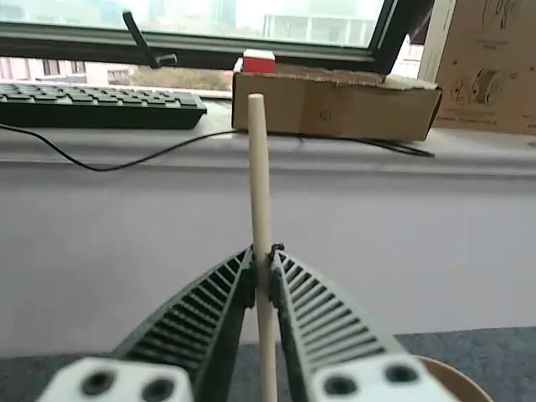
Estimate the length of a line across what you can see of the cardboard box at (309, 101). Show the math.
True size ~ 17.9 cm
Edges: (233, 94), (435, 113)
Size in the image = sqrt((435 - 233)**2 + (113 - 94)**2) = 203 px
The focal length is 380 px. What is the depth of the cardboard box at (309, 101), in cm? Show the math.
Depth = focal length * true size / size in the image = 380 * 17.9 / 203 = 33.5 cm
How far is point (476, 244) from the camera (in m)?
0.458
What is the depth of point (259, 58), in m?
0.355
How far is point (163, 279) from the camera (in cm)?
41.8
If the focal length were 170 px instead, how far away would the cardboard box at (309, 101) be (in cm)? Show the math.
Depth = focal length * true size / size in the image = 170 * 17.9 / 203 = 15.0 cm
